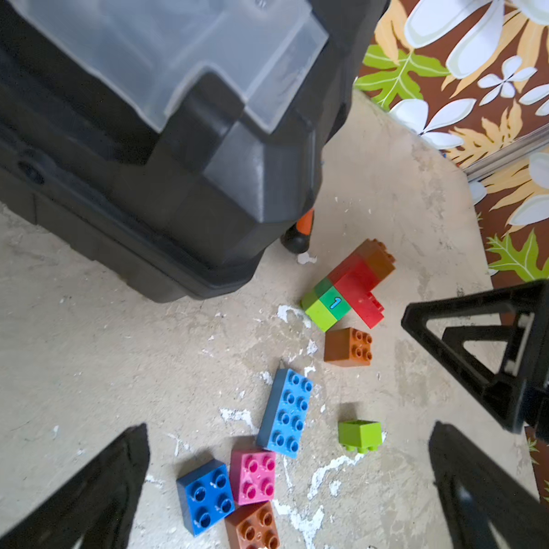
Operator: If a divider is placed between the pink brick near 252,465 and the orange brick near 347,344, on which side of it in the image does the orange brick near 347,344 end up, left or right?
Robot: right
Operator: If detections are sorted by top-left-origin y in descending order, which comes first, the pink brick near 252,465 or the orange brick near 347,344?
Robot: the pink brick
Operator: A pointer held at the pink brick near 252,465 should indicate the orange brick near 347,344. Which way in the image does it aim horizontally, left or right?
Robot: right
